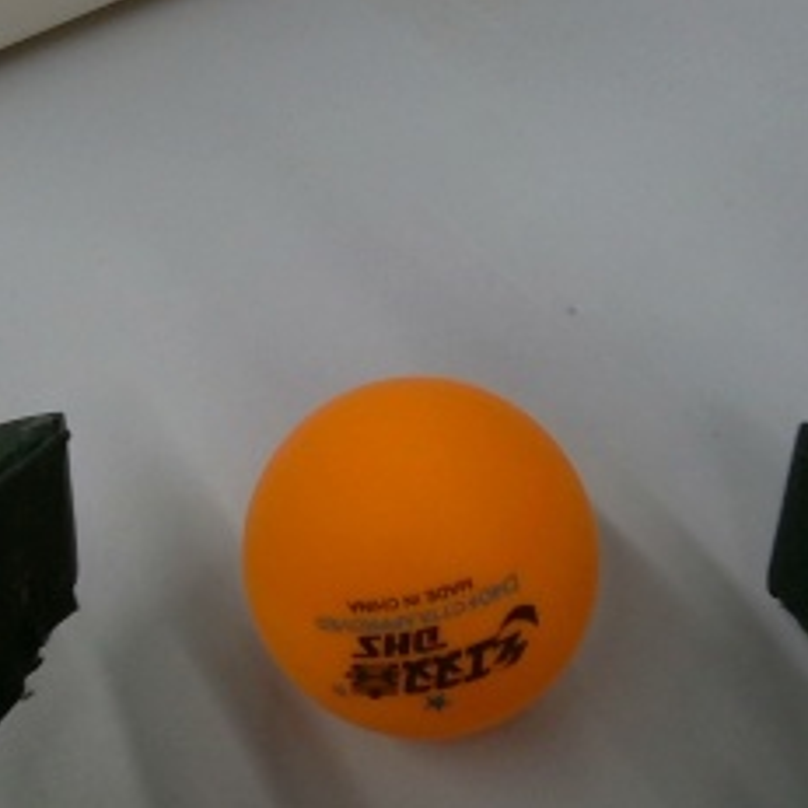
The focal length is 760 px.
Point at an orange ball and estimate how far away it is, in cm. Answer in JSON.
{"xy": [421, 554], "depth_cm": 7.2}
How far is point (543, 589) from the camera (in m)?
0.073
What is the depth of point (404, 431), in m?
0.079
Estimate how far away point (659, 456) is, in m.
0.116
